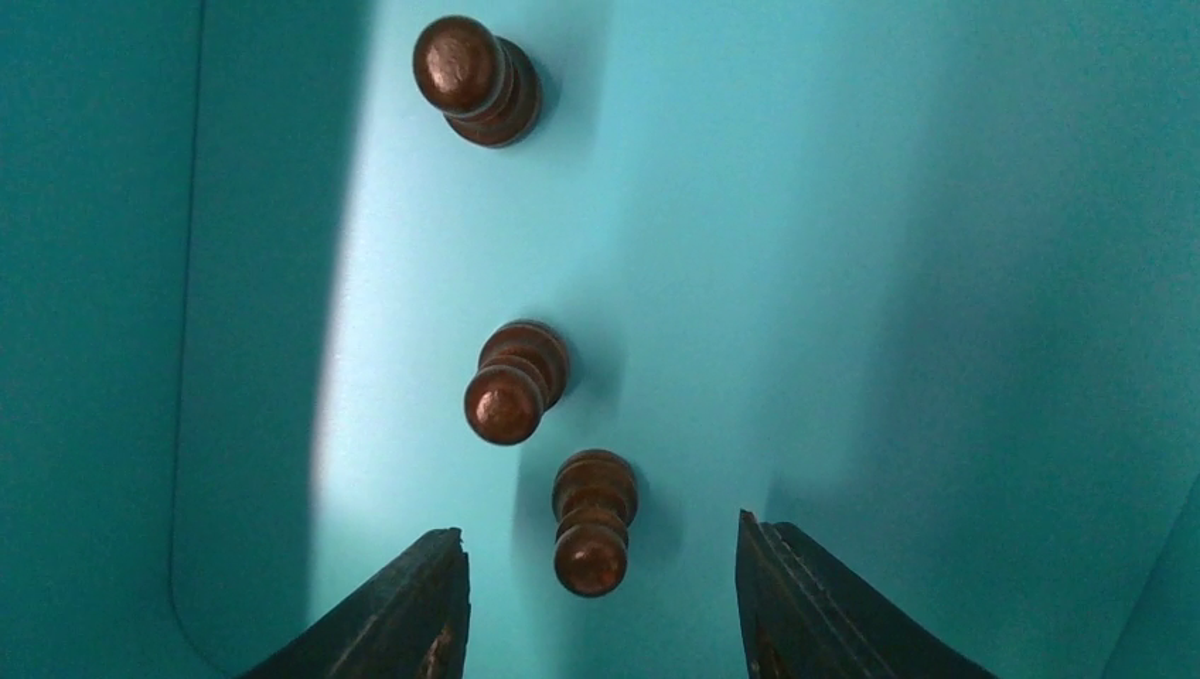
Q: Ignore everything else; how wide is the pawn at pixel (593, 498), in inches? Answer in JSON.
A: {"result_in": 0.4}
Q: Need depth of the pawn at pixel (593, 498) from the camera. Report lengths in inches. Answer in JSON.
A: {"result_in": 3.9}
